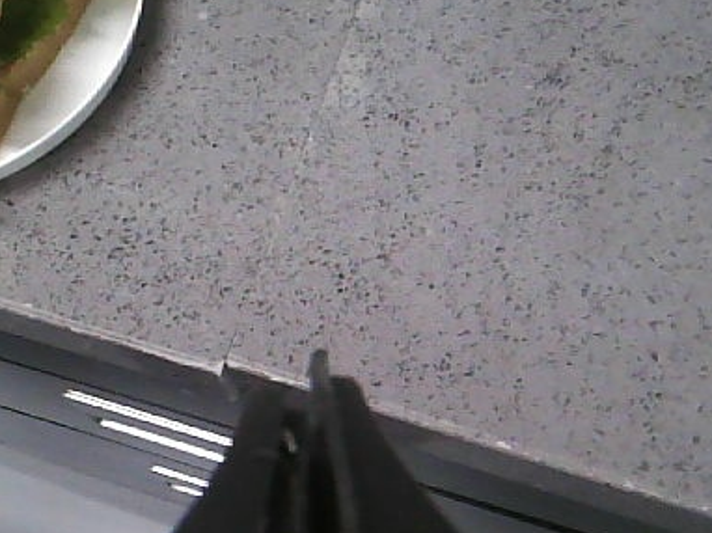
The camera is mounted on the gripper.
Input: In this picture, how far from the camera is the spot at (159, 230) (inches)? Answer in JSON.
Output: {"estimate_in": 13.2}
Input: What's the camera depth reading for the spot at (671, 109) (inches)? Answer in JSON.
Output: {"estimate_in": 13.8}
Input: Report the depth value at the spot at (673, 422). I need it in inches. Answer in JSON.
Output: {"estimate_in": 12.0}
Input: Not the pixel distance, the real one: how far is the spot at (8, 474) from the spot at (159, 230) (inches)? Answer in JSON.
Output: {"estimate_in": 33.4}
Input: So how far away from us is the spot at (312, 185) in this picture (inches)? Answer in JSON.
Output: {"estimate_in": 13.5}
